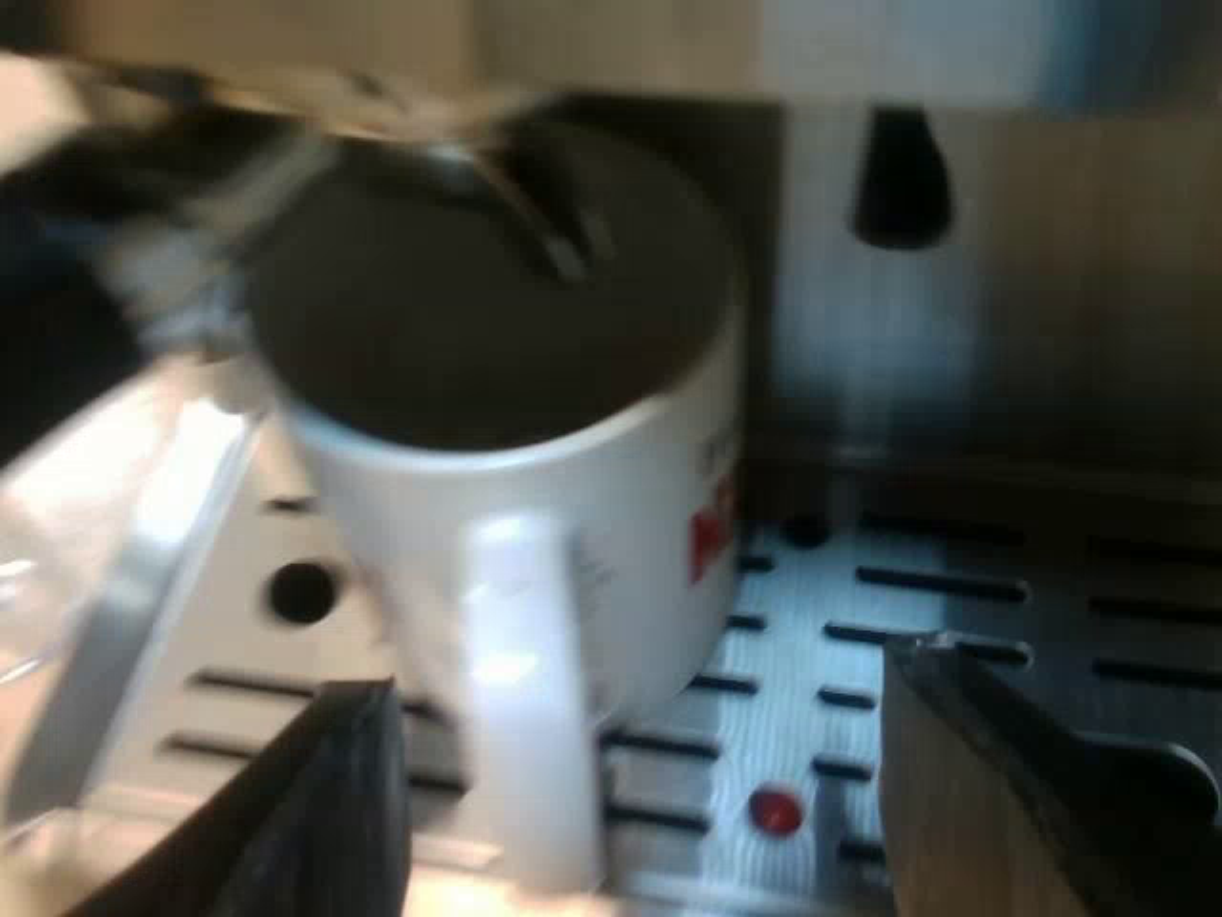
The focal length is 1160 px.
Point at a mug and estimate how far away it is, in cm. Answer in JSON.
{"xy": [516, 459], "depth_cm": 16.6}
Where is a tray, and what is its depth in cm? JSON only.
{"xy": [993, 612], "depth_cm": 25.3}
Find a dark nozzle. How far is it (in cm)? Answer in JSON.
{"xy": [898, 172], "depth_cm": 15.1}
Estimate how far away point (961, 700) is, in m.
0.100
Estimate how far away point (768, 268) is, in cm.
22.7
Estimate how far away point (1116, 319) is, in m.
0.226
